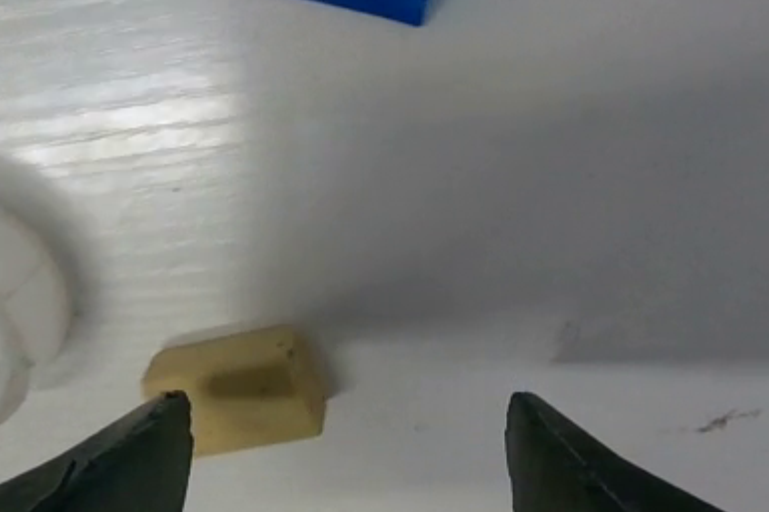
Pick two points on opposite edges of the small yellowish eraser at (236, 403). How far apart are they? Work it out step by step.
Actual size ≈ 2.4 cm
Edges: (225, 337), (244, 447)
Apparent size = √((244 - 225)² + (447 - 337)²) = 112 px
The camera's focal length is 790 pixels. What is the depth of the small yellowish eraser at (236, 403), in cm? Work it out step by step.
Depth = focal length × actual size / apparent size = 790 × 2.4 / 112 = 16.9 cm
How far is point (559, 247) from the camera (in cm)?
14.8
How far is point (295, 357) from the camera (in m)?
0.16
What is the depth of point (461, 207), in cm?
14.5
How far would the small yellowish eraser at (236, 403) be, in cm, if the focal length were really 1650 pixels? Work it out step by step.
Depth = focal length × actual size / apparent size = 1650 × 2.4 / 112 = 35.4 cm
